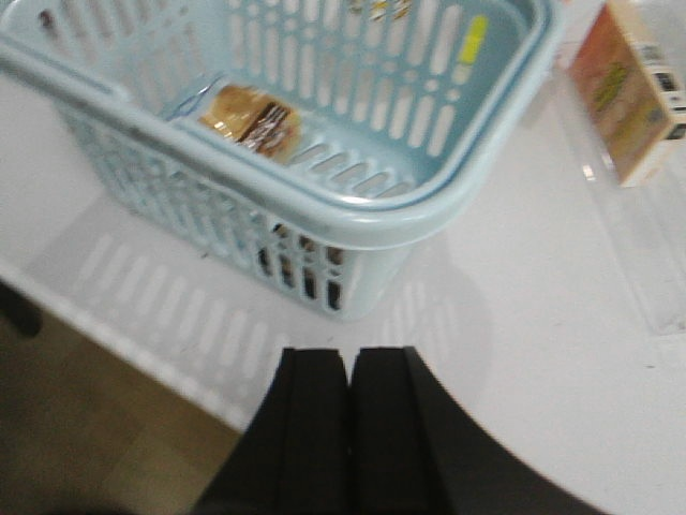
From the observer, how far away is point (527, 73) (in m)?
0.284

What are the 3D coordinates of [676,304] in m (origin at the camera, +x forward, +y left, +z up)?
(0.428, -0.271, -0.047)

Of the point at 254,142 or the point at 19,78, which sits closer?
the point at 19,78

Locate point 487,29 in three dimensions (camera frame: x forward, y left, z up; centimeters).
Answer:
(35.2, -9.8, 14.3)

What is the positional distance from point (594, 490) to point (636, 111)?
304mm

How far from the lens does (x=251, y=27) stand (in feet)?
1.529

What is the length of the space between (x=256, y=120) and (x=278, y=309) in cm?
15.6

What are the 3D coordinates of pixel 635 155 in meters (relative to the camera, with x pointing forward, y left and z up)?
(0.456, -0.253, 0.077)

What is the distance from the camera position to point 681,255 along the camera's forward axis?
0.452 meters

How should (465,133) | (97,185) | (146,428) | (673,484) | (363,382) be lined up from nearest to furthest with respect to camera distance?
(363,382) < (465,133) < (673,484) < (97,185) < (146,428)

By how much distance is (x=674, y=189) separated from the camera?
1.604ft

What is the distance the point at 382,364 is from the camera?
0.110m

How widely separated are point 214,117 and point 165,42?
0.078 meters

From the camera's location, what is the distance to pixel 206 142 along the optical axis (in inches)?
9.90

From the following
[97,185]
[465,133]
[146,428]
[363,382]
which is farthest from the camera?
[146,428]

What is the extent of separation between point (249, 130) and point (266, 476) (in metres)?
0.381

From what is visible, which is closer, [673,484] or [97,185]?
[673,484]

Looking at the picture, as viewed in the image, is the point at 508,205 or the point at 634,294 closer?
the point at 634,294

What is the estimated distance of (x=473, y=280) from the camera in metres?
0.431

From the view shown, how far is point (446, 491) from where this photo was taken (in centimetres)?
7.1

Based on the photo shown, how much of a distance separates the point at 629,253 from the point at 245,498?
0.459m

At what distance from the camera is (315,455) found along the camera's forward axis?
8.1 centimetres

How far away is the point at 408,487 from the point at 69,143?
0.502 m
